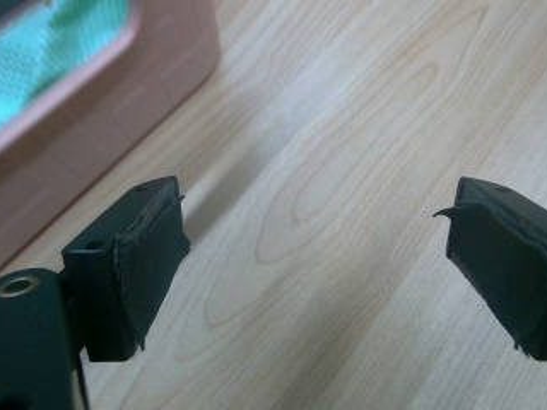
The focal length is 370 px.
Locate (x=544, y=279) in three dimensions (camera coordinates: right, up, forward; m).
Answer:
(0.051, -0.014, 0.067)

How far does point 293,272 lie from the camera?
143 mm

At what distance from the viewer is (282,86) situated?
0.175 meters

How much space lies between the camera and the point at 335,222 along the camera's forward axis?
149mm

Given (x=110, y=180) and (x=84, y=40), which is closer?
(x=84, y=40)

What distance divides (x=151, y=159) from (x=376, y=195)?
0.098 meters

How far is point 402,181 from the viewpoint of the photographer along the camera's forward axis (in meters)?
0.154

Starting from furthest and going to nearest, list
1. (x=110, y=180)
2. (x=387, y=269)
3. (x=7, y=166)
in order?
(x=110, y=180) → (x=387, y=269) → (x=7, y=166)

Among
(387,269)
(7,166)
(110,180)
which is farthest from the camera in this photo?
(110,180)

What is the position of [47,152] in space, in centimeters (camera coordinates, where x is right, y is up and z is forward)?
(-7.6, 1.8, 12.8)

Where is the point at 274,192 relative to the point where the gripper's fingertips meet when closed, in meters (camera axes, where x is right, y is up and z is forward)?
(-0.015, 0.007, 0.045)

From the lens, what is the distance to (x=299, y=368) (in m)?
0.130

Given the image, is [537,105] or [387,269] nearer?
[387,269]

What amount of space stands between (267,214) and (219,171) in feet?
0.094

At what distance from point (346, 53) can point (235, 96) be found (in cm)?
5.9

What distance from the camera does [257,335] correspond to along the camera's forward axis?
13.5 cm

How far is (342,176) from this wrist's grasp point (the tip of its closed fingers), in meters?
0.049

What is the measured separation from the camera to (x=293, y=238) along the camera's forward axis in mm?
148

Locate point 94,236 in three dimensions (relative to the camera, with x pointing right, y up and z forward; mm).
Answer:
(-34, -6, 73)

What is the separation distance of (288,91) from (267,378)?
0.123 meters

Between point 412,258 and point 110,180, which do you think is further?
point 110,180

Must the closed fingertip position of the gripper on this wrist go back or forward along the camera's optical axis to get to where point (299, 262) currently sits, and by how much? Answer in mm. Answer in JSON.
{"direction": "forward", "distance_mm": 33}

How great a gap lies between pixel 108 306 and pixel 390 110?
14.2cm

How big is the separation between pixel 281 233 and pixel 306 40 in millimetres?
102

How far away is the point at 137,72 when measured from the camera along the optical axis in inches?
5.42

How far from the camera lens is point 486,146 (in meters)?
0.158

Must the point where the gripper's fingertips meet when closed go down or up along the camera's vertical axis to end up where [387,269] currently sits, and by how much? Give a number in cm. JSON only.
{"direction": "down", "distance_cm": 2.3}
